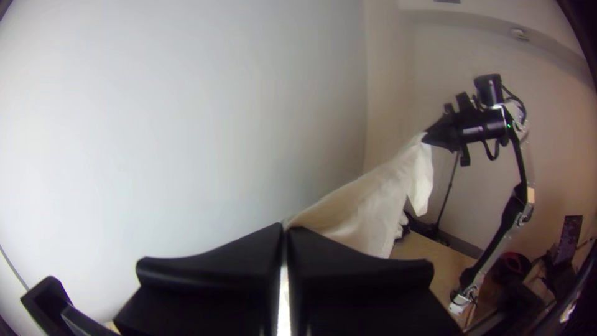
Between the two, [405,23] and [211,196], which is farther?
[405,23]

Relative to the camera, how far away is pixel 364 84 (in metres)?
1.08

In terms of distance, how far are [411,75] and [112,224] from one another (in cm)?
221.2

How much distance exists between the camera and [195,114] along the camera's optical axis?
573 mm

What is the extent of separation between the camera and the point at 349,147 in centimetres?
113.3

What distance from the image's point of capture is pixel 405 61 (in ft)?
4.56

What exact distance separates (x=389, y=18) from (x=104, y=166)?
1.79 m

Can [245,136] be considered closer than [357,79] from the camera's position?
Yes

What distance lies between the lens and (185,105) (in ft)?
1.79

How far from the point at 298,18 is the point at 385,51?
80.1 cm

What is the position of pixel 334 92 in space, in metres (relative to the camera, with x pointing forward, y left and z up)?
(0.933, -0.240, 0.373)

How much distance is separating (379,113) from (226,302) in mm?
1444

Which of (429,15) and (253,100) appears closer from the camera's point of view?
(253,100)

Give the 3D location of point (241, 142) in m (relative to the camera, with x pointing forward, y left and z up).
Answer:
(0.702, 0.140, 0.101)

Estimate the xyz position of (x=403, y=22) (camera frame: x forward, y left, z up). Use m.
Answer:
(1.278, -1.026, 1.275)

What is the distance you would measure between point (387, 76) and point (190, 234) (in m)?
1.45

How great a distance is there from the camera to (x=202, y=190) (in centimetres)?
65.7

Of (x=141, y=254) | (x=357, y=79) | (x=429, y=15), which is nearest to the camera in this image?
(x=141, y=254)

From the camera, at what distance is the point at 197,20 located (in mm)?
463

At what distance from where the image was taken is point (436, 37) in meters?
1.27

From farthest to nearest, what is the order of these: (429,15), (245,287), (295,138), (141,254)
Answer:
1. (429,15)
2. (295,138)
3. (141,254)
4. (245,287)

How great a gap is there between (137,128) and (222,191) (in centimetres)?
35.1

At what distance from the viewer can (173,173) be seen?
1.898ft
